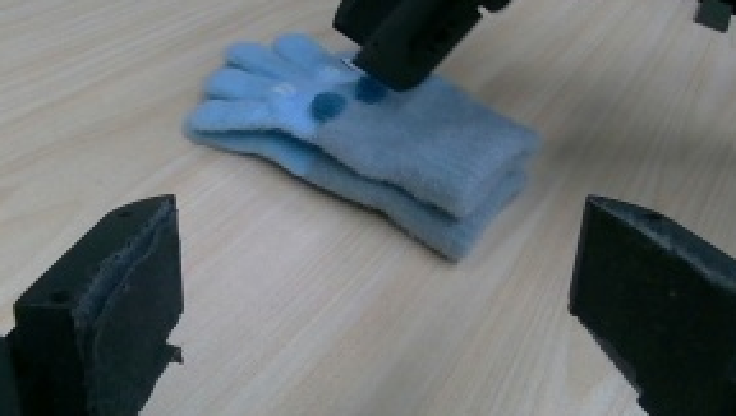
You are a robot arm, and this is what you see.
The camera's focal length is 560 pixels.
At what distance from the camera does the point at (37, 116) appear?
(A) 0.106 meters
(B) 0.149 meters
(C) 0.075 meters
(D) 0.210 meters
Answer: (D)
In this picture, how far from the camera is the point at (555, 133)?
(A) 0.124 meters
(B) 0.266 meters
Answer: (B)
The point at (458, 343) and the point at (734, 156): which one is nearer to the camera?
(A) the point at (458, 343)
(B) the point at (734, 156)
Answer: (A)
distance camera the point at (540, 333)
(A) 0.064 meters
(B) 0.110 meters
(C) 0.189 meters
(D) 0.324 meters
Answer: (C)
Distance between the point at (555, 133) and the point at (458, 343) please
(A) 0.039 meters
(B) 0.130 meters
(C) 0.071 meters
Answer: (B)
